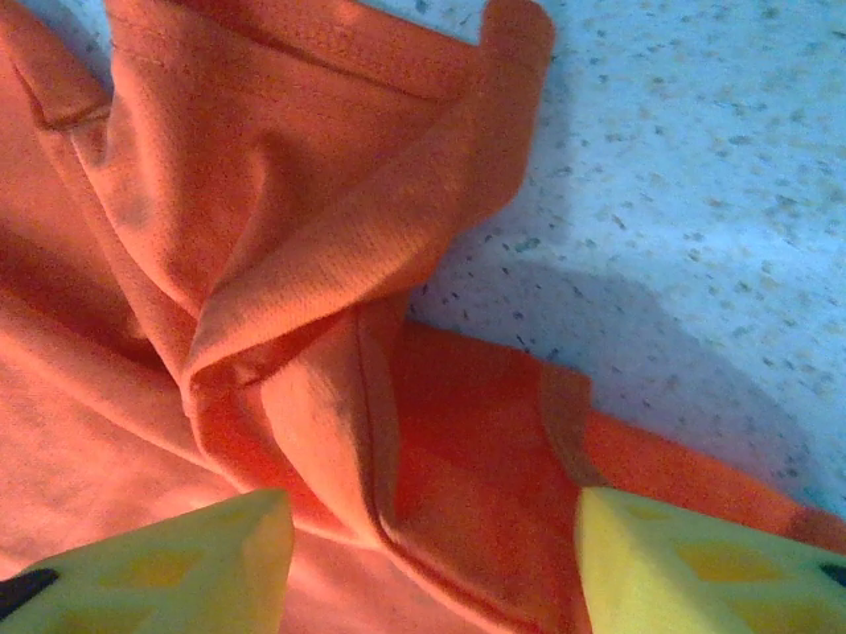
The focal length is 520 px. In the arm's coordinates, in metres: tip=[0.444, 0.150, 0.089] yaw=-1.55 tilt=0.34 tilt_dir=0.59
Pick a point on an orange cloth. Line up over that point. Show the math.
Orange cloth: pixel (221, 227)
Spot straight below the gripper: (463, 428)
Error right in the picture ≈ -0.074 m
Error up in the picture ≈ 0.053 m
Picture right, in the arm's axes = (cos(yaw), sin(yaw)) = (cos(-1.55), sin(-1.55)) = (0.021, -1.000)
Picture up, in the arm's axes = (-sin(yaw), cos(yaw)) = (1.000, 0.021)
Move = error right · picture right + error up · picture up = -0.074 · (0.021, -1.000) + 0.053 · (1.000, 0.021) = (0.051, 0.075) m
Goal = tip + move = (0.444, 0.150) + (0.051, 0.075) = (0.495, 0.225) m
Distance to move = √(0.051² + 0.075²) = 0.091 m
Lined up already (within 0.02 m)? 0.091 ≥ 0.02, so no
